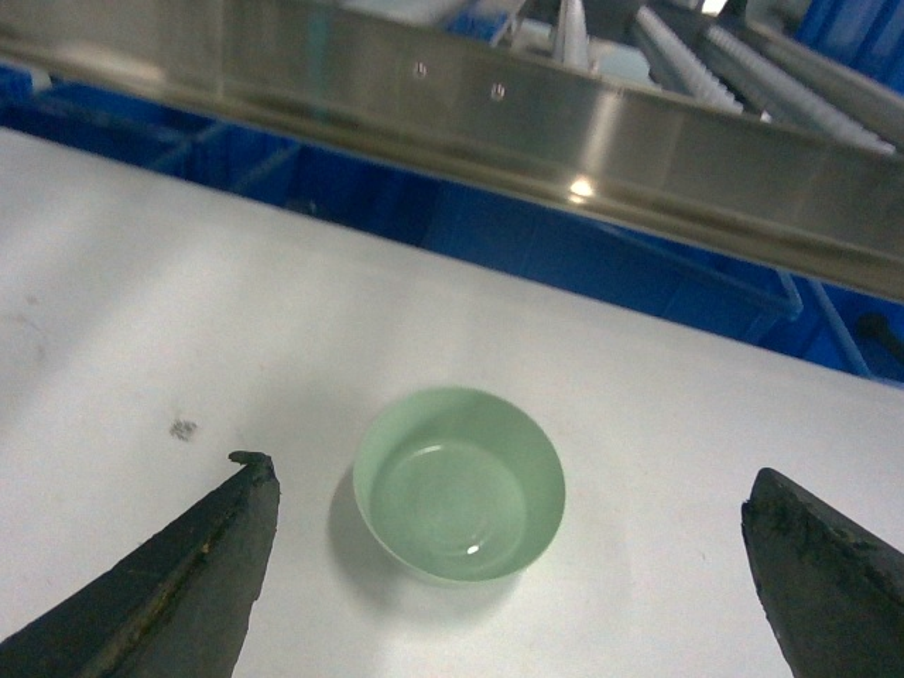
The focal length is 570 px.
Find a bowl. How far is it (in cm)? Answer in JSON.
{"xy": [461, 485], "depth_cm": 35.6}
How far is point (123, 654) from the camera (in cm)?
6.1
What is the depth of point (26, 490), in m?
0.305
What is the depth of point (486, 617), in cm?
30.6
